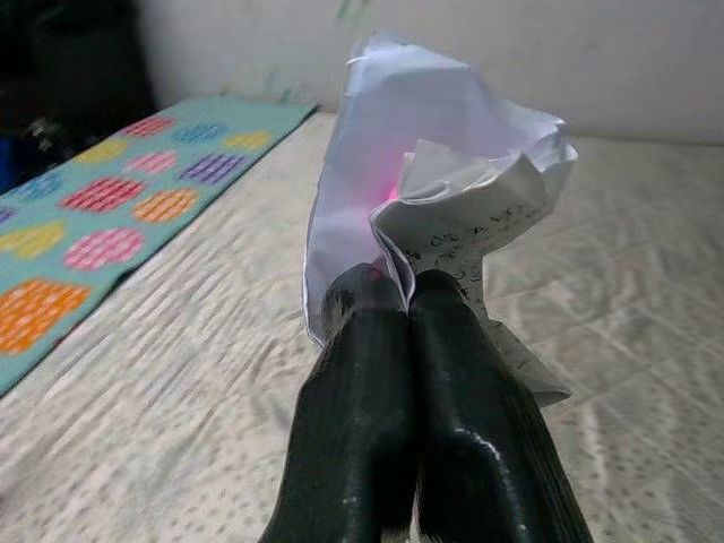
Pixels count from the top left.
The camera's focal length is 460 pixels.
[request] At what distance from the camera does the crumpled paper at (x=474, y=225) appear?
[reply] 4.0 inches
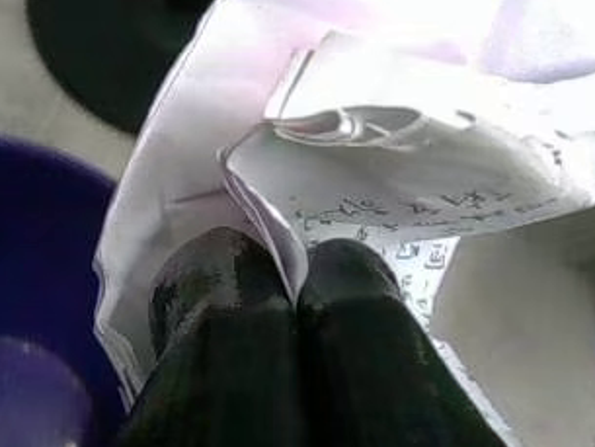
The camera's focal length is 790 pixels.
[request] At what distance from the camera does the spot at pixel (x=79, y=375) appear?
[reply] 23.9 inches
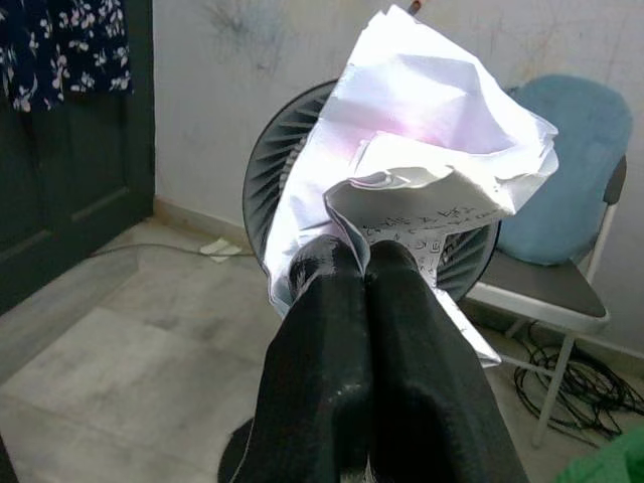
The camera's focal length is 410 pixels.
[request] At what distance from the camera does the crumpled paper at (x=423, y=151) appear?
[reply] 3.9 inches
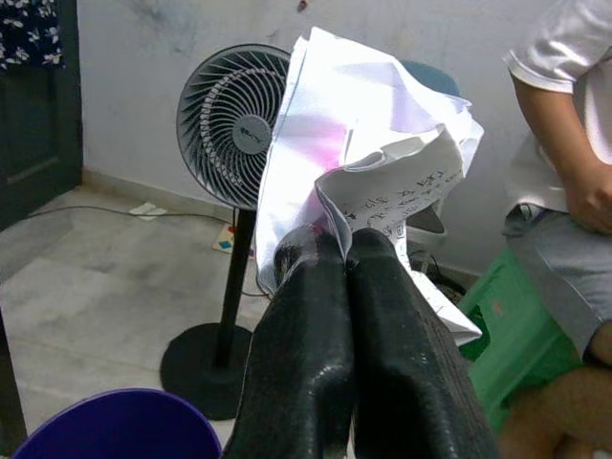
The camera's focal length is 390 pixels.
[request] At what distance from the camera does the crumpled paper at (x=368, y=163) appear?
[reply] 3.8 inches
